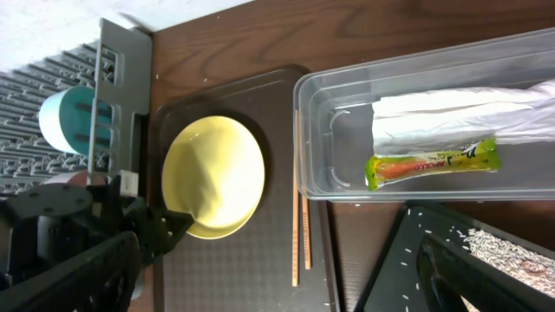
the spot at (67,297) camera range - 6.4 cm.
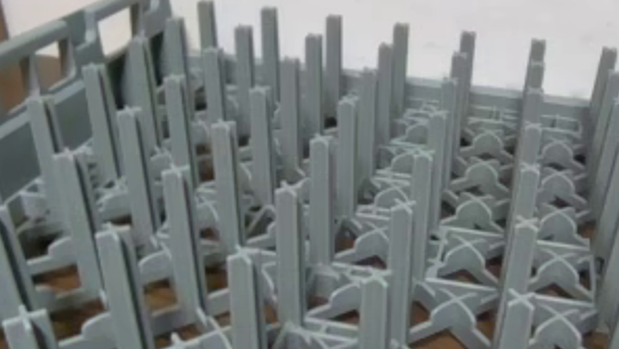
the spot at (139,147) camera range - 42.6 cm.
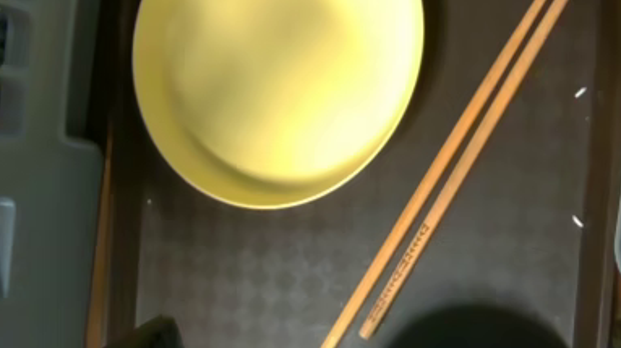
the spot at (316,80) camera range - 30.7 cm.
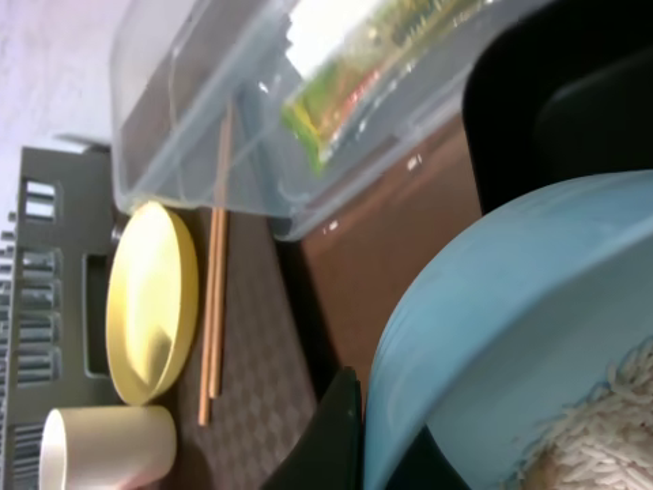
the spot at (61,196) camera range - 56.3 cm.
